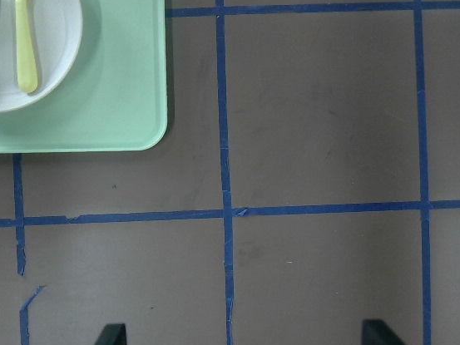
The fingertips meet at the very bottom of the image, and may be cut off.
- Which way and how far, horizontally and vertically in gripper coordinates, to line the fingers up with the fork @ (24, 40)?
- Left 228 millimeters, up 200 millimeters.
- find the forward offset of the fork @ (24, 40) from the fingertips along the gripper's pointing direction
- 296 millimeters.
